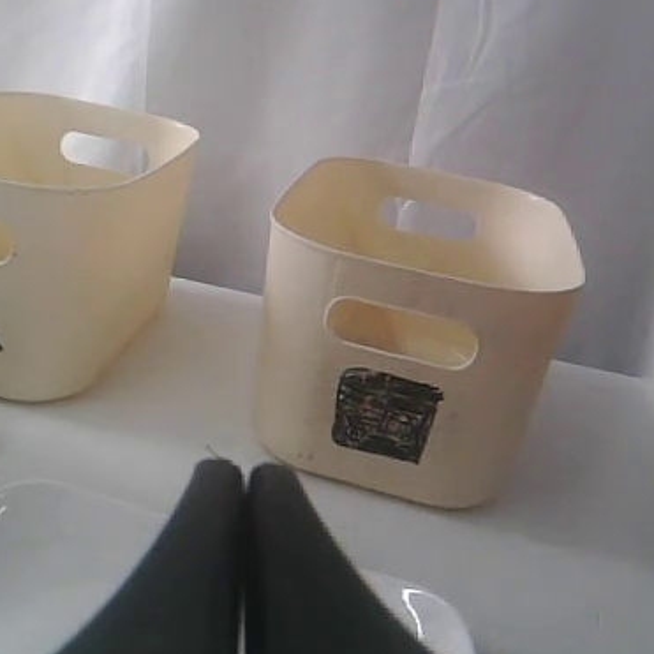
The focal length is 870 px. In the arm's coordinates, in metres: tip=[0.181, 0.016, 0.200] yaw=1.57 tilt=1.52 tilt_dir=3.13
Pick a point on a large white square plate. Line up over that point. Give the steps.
Large white square plate: pixel (2, 589)
Going straight down, the gripper lands: below the picture
Gap right in the picture ≈ -0.082 m
Gap up in the picture ≈ 0.209 m
Picture right, in the arm's axes = (cos(yaw), sin(yaw)) = (cos(1.57), sin(1.57)) = (0.001, 1.000)
Picture up, in the arm's axes = (-sin(yaw), cos(yaw)) = (-1.000, 0.001)
Move = gap right × picture right + gap up × picture up = -0.082 × (0.001, 1.000) + 0.209 × (-1.000, 0.001) = (-0.209, -0.082) m
Goal = tip + move = (0.181, 0.016) + (-0.209, -0.082) = (-0.028, -0.066) m
Length of the move = √((-0.209)² + (-0.082)²) = 0.225 m
Already lined up (within 0.02 m)? 0.225 ≥ 0.02, so no
